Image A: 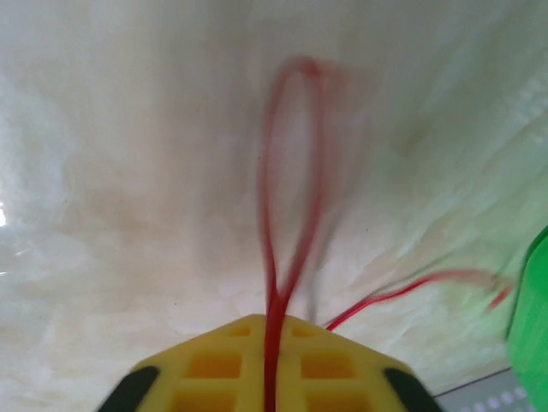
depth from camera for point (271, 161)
It's 91 mm away.
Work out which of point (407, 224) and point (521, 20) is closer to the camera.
I'd say point (521, 20).
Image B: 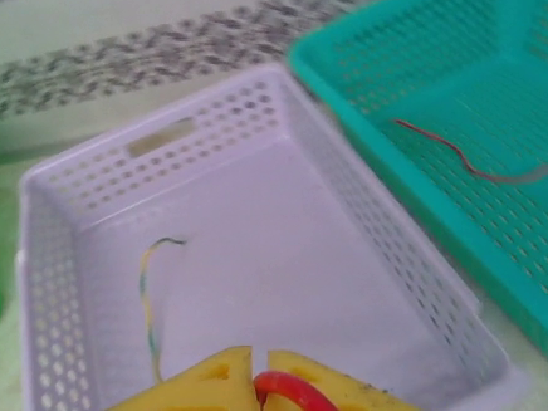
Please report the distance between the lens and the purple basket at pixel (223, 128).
473 mm or so.
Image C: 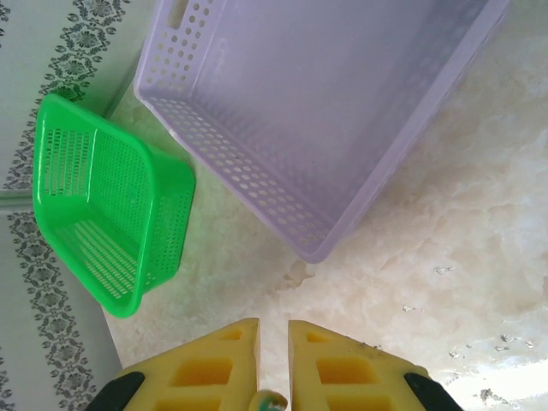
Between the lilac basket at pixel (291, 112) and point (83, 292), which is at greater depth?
Probably point (83, 292).
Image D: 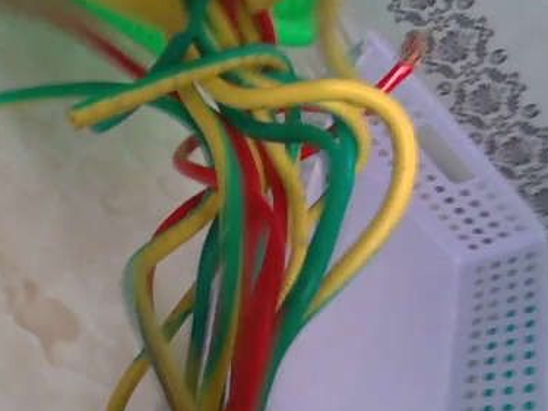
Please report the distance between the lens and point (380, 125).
I'd estimate 495 mm.
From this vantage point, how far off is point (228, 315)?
79 mm, roughly.
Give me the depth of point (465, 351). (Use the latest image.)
Roughly 502 mm.
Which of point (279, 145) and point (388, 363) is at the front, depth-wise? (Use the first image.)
Point (388, 363) is closest.
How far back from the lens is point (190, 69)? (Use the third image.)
Maybe 458 mm.
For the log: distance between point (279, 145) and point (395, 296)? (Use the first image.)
About 114 mm apart.
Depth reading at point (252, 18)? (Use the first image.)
Somewhere near 66 mm.
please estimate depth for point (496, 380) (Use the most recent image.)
I'd estimate 463 mm.
